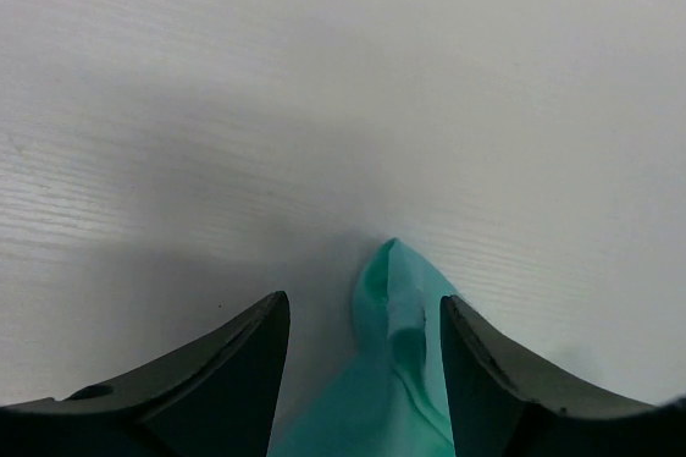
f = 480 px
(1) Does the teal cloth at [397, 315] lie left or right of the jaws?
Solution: Confirmed: right.
